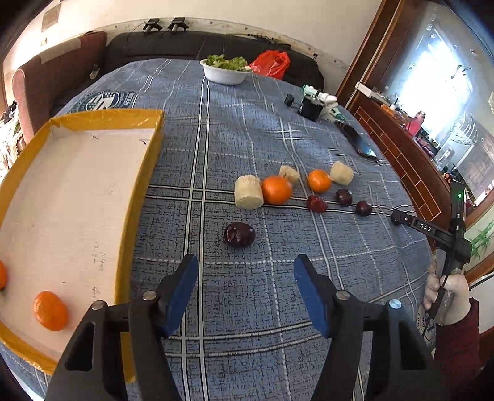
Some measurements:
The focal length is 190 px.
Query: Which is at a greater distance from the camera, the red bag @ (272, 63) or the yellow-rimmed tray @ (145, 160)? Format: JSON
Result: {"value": "red bag"}
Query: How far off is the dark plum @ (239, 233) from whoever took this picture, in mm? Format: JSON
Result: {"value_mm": 173}
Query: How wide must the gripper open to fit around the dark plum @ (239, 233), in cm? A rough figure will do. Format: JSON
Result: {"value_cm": 3}
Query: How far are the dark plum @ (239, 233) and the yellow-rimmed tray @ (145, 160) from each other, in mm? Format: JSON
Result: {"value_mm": 118}
